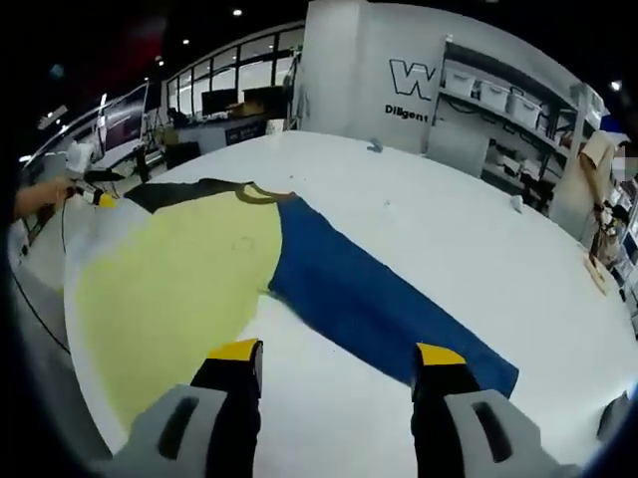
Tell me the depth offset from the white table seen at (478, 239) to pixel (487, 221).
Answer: 7.1 centimeters
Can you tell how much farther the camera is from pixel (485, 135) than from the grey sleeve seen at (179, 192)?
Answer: 124.3 centimeters
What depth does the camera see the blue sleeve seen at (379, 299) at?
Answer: 22.7 centimeters
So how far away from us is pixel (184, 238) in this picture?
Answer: 27.5 centimeters
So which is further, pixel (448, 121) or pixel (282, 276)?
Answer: pixel (448, 121)
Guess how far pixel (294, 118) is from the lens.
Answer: 218.5 centimeters
